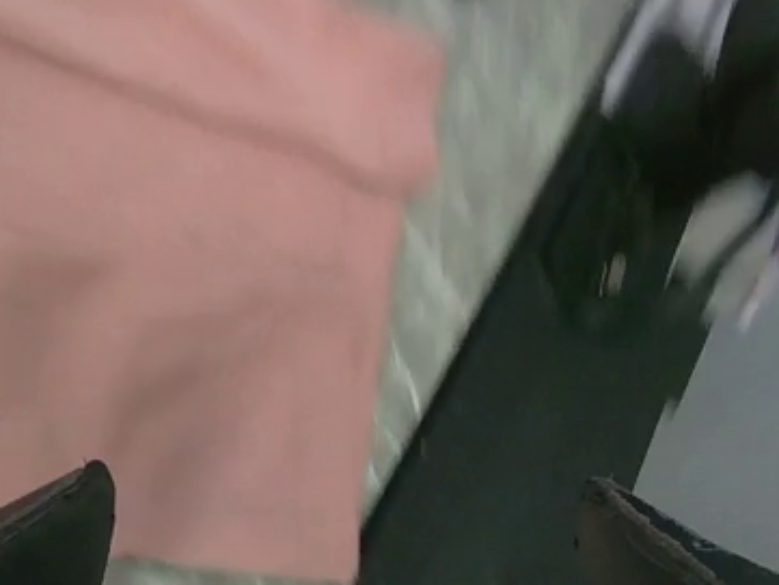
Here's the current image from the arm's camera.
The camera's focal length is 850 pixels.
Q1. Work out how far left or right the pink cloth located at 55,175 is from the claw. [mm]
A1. left by 122

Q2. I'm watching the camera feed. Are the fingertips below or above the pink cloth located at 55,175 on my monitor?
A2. below

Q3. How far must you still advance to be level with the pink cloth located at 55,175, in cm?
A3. 19.2

